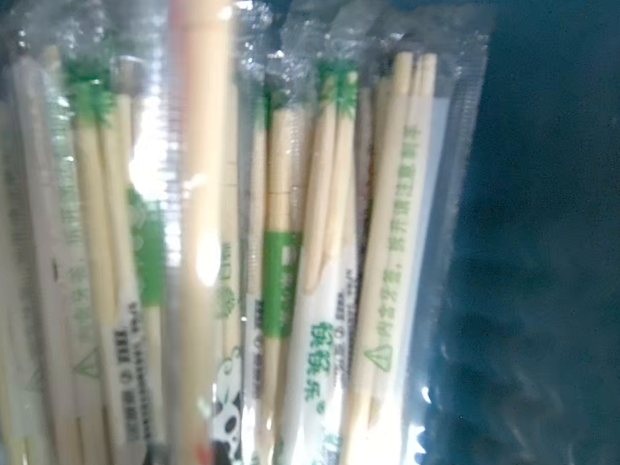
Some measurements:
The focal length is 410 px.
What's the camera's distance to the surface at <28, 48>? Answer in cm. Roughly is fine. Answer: 7 cm
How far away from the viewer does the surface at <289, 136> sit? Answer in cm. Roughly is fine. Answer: 10 cm
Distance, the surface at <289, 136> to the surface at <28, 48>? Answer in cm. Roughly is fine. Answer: 6 cm
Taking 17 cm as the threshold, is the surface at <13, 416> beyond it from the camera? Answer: Nope
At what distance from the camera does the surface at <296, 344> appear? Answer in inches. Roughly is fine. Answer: 4 in
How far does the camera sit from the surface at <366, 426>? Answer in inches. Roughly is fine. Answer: 5 in
